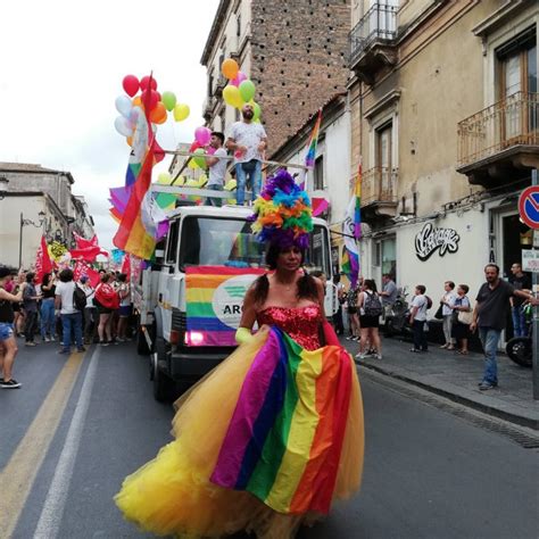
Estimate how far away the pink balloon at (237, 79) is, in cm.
1134.4
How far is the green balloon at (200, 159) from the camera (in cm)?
1039.5
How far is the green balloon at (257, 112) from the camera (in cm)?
1043.0
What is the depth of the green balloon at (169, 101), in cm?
1108.6
